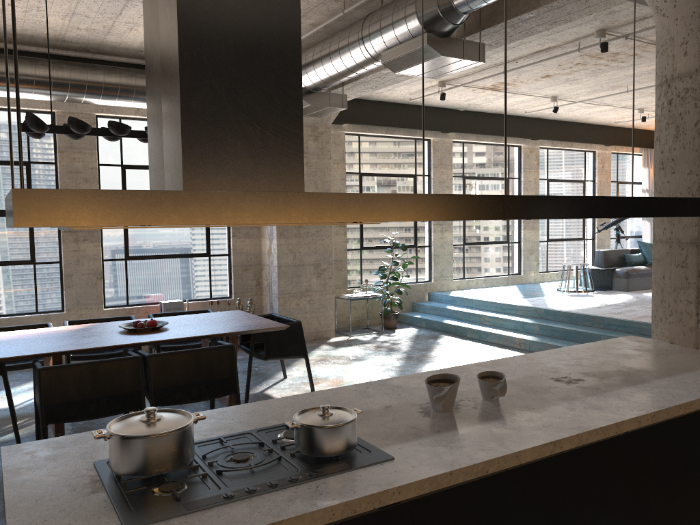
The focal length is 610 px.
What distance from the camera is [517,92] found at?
9.31 metres

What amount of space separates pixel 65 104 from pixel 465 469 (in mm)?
7378

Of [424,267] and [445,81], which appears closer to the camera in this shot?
[445,81]

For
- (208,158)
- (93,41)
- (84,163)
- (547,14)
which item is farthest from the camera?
(84,163)

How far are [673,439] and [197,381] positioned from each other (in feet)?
11.1

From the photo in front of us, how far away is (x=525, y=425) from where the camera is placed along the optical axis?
7.25 ft

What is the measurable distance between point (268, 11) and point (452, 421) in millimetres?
1550

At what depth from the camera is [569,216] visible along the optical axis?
240 cm

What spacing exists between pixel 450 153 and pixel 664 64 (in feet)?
23.9

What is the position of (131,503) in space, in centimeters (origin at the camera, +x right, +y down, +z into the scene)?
(-59, 65, 163)

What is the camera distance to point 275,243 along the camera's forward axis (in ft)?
28.2

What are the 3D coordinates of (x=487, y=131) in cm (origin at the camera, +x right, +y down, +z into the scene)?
(250, -238, 1100)

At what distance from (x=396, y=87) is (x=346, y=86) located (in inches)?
73.3

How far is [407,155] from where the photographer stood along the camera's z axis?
10.4 meters

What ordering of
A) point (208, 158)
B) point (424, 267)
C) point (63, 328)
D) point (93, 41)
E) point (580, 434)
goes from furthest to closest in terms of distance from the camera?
point (424, 267), point (93, 41), point (63, 328), point (580, 434), point (208, 158)

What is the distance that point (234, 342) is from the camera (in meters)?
5.58

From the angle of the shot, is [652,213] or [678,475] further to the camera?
[652,213]

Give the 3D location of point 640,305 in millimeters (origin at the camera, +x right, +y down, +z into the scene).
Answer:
(4142, 608, 8632)

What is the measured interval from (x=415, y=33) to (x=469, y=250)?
6743mm

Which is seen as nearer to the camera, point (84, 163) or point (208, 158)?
point (208, 158)

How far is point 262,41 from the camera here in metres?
1.78

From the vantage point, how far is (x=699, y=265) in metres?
3.40

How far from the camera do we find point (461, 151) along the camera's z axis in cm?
1107
